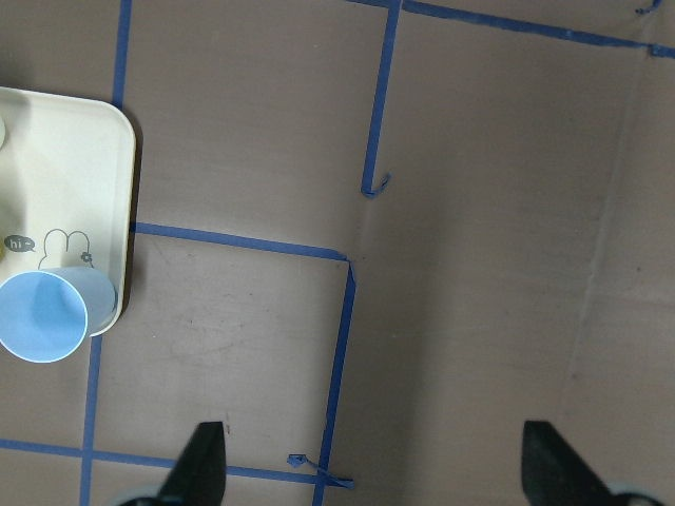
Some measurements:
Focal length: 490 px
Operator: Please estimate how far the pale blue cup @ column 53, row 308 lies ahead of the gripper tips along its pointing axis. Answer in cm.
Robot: Around 29.9cm.
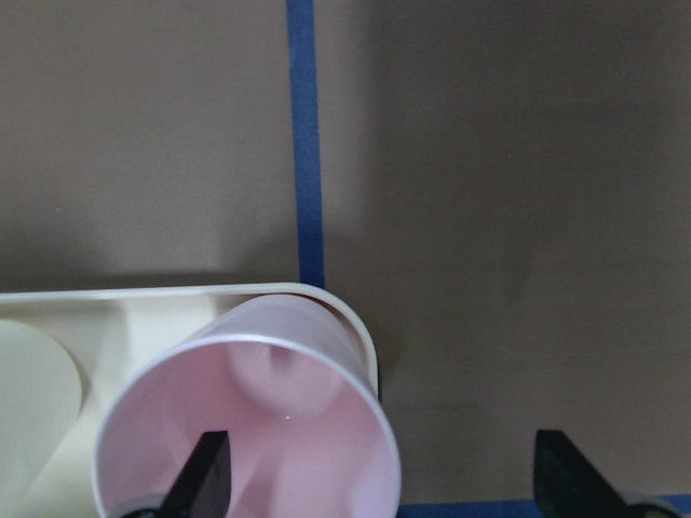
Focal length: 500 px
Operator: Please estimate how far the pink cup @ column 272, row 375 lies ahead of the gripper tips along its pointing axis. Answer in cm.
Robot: Around 4.8cm.
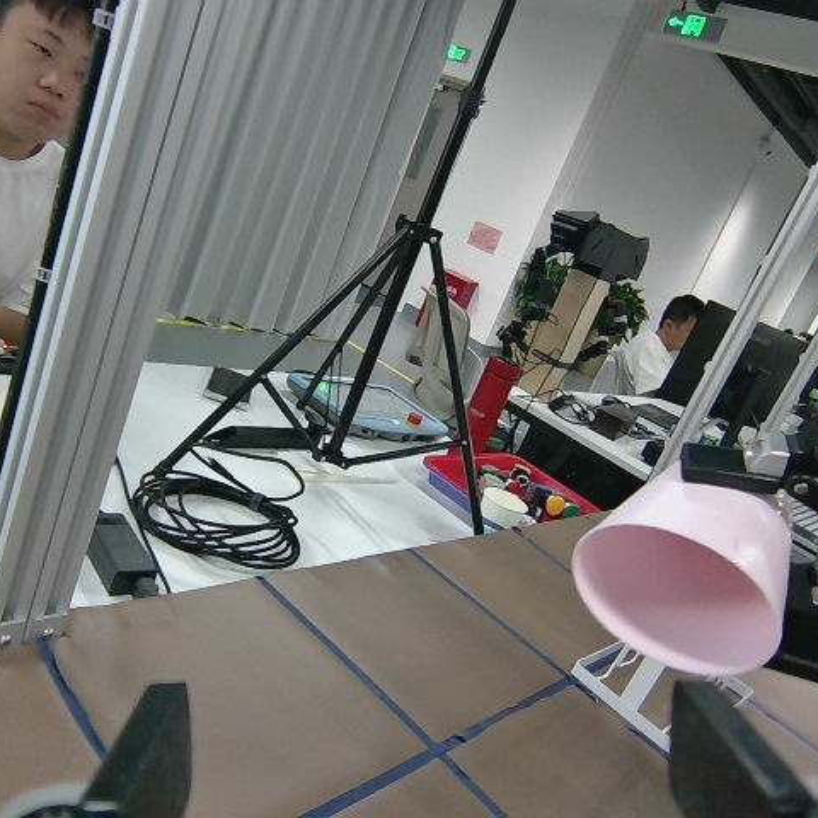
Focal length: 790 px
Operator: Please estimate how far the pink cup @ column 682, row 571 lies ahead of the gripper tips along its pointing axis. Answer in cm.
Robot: Around 21.3cm.
